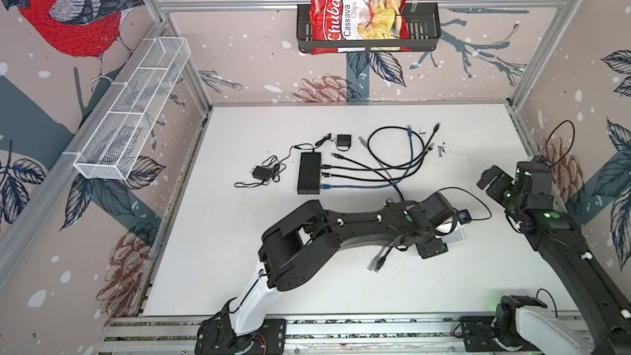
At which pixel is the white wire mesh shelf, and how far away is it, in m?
(133, 107), 0.808 m
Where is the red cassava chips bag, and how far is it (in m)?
(335, 13), 0.907 m
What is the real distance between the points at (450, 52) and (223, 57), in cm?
79.7
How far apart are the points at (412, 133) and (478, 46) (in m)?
0.38
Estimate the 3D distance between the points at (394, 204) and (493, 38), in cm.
73.7
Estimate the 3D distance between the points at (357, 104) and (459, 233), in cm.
62.0
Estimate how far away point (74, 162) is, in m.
0.64
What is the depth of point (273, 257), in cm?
50.8
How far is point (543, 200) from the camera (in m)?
0.63
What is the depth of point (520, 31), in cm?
107.0
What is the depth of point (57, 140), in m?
0.66
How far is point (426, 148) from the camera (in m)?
1.10
